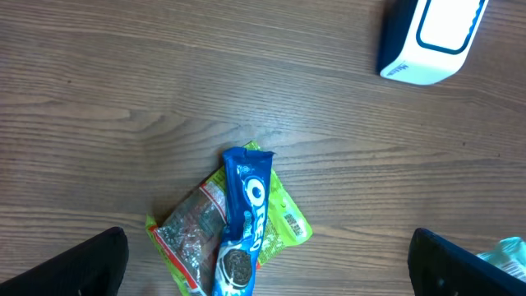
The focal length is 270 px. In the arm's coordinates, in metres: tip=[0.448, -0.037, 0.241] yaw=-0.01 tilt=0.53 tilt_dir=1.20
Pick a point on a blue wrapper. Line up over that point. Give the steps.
Blue wrapper: at (247, 163)
Spot straight below the gripper: (226, 186)
Offset right in the picture ≈ 0.022 m
Offset up in the picture ≈ 0.025 m
Picture right, in the arm's axes = (cos(yaw), sin(yaw)) = (cos(-0.01), sin(-0.01)) = (1.000, -0.010)
Picture up, in the arm's axes = (-sin(yaw), cos(yaw)) = (0.010, 1.000)
Move = offset right · picture right + offset up · picture up = 0.022 · (1.000, -0.010) + 0.025 · (0.010, 1.000) = (0.022, 0.025) m
New position = tip + move = (0.448, -0.037) + (0.022, 0.025) = (0.470, -0.012) m
Distance to move = √(0.022² + 0.025²) = 0.033 m
Lined up to begin with (within 0.02 m)? 0.033 ≥ 0.02, so no
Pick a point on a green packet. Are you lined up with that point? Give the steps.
Green packet: at (186, 238)
Spot straight below the gripper: (226, 186)
Offset right in the picture ≈ -0.042 m
Offset up in the picture ≈ -0.058 m
Picture right, in the arm's axes = (cos(yaw), sin(yaw)) = (cos(-0.01), sin(-0.01)) = (1.000, -0.010)
Picture up, in the arm's axes = (-sin(yaw), cos(yaw)) = (0.010, 1.000)
Move = offset right · picture right + offset up · picture up = -0.042 · (1.000, -0.010) + (-0.058) · (0.010, 1.000) = (-0.043, -0.058) m
New position = tip + move = (0.448, -0.037) + (-0.043, -0.058) = (0.405, -0.095) m
Distance to move = √((-0.043)² + (-0.058)²) = 0.072 m
Lined up (within 0.02 m)? 0.072 ≥ 0.02, so no
